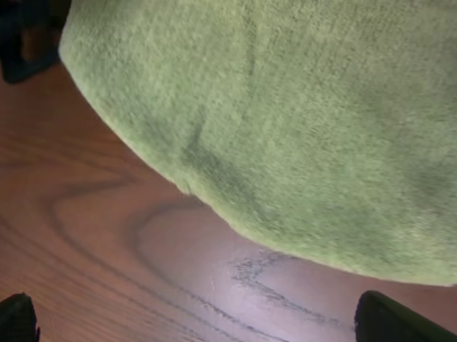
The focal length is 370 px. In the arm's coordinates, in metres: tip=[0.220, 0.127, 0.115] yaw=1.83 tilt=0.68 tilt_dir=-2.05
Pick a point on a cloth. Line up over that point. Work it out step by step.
Cloth: at (339, 108)
Going straight down, the gripper lands at: (304, 256)
Error right in the image ~ 0.017 m
Error up in the image ~ 0.079 m
Image right, in the arm's axes = (cos(yaw), sin(yaw)) = (cos(1.83), sin(1.83)) = (-0.256, 0.967)
Image up, in the arm's axes = (-sin(yaw), cos(yaw)) = (-0.967, -0.256)
Move = error right * image right + error up * image up = 0.017 * (-0.256, 0.967) + 0.079 * (-0.967, -0.256) = (-0.081, -0.004) m
Goal = tip + move = (0.220, 0.127) + (-0.081, -0.004) = (0.139, 0.123) m
Distance to move = sqrt((-0.081)**2 + (-0.004)**2) = 0.081 m
Lined up before the move (within 0.02 m)? 0.081 >= 0.02, so no
